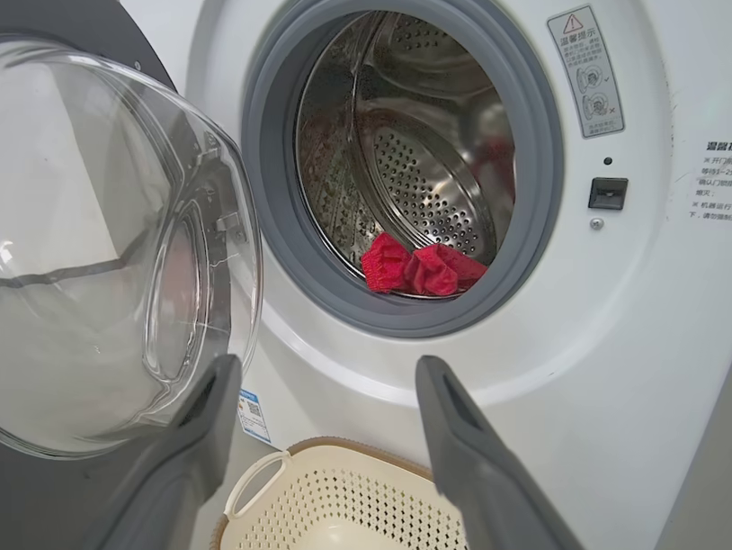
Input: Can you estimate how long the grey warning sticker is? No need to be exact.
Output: 83 mm
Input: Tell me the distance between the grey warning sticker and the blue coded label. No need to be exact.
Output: 631 mm
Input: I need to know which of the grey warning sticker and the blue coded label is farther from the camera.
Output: The blue coded label
